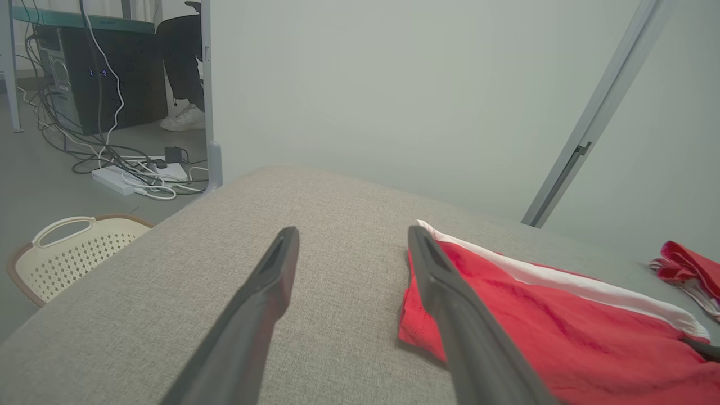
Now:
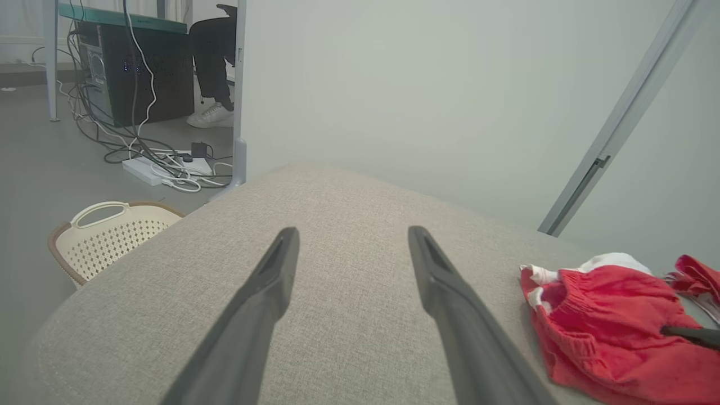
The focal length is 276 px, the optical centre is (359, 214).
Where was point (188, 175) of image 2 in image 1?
[162, 182]
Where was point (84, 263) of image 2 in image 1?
[50, 284]
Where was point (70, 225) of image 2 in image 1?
[31, 245]
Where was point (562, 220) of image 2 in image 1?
[545, 210]
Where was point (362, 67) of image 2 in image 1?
[336, 61]
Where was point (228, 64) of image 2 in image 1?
[200, 63]
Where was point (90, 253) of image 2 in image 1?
[57, 273]
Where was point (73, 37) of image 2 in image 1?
[31, 42]
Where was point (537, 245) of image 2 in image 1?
[522, 240]
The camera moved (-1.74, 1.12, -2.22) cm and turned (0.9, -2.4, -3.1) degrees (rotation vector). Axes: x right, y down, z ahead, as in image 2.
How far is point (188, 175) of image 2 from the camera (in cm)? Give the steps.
Match in image 1: (162, 182)
Lens distortion: small
With the camera's turn undone = (162, 182) rotated by (-0.9, 2.4, 3.1) degrees = (181, 177)
Disparity in x = 181 − 188 = -7 px, too small to triangulate
Depth by eye ≈ 109.7 cm
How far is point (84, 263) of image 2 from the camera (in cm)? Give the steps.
Match in image 1: (50, 284)
Lens distortion: too large to triangulate
Depth by eye ≈ 57.5 cm
